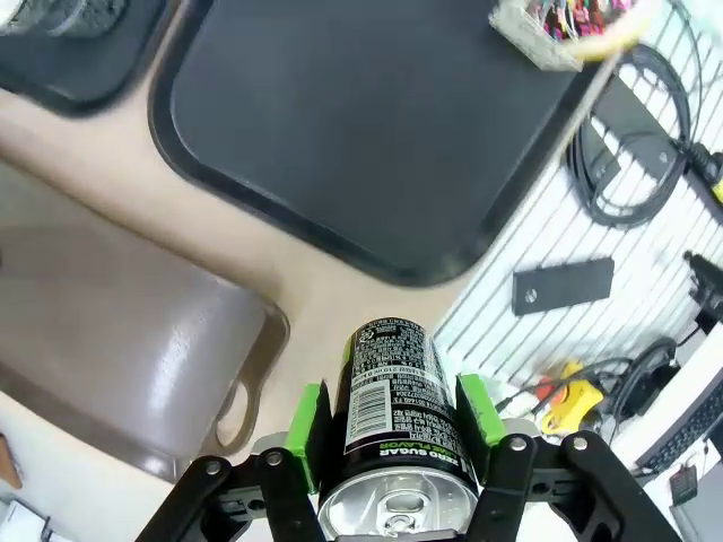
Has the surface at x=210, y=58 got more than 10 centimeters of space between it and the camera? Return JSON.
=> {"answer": true}
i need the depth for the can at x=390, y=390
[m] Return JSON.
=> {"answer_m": 0.135}
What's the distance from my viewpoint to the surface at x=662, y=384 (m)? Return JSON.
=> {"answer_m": 0.565}
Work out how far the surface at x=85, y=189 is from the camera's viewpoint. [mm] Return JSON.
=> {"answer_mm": 265}
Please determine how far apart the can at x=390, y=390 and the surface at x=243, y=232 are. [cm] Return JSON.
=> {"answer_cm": 19.7}
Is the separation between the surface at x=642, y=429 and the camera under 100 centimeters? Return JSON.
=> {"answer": true}
